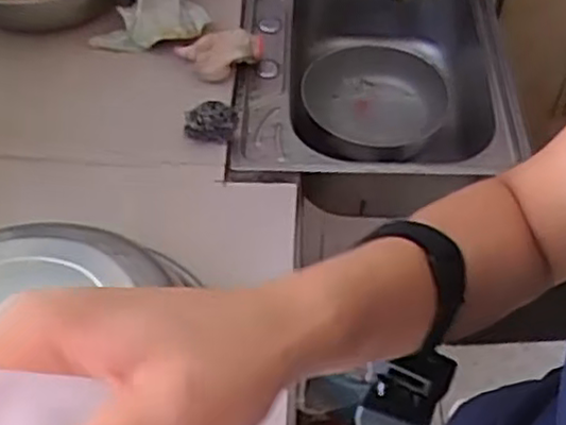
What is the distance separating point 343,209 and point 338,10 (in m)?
0.356

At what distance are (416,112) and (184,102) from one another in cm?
38.8

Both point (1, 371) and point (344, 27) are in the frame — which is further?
point (344, 27)

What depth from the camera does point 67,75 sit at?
1.096 metres

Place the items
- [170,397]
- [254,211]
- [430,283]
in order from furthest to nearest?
[254,211], [430,283], [170,397]

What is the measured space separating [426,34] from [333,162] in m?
0.419

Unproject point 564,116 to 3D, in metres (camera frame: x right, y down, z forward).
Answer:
(0.568, -0.193, 1.446)

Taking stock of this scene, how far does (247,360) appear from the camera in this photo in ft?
0.781

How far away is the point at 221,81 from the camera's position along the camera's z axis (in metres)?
1.029

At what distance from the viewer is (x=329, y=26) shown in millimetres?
1224

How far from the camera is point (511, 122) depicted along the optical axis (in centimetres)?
97.6

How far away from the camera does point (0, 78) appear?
1081mm

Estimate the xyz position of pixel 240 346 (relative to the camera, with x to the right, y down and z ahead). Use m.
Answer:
(-0.013, 0.042, 0.240)

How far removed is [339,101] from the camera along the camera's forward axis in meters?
1.177

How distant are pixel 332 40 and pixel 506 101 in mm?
376

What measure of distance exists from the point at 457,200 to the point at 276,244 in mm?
520

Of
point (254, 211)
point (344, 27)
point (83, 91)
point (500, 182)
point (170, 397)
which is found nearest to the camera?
point (170, 397)

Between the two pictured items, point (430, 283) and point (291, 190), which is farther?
point (291, 190)

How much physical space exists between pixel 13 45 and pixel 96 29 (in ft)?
0.385

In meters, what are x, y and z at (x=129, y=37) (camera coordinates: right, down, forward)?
(-0.217, -0.248, 1.072)

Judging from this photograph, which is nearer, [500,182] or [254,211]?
[500,182]

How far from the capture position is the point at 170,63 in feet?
3.485

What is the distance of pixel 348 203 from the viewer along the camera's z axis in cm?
105.7
